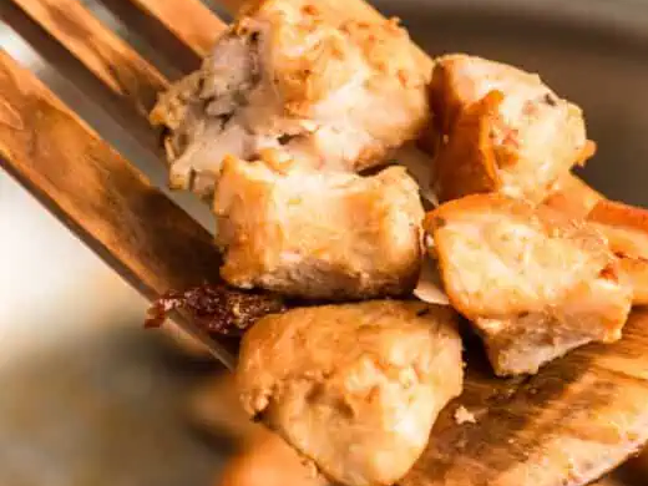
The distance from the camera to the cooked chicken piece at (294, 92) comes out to 0.285 m.
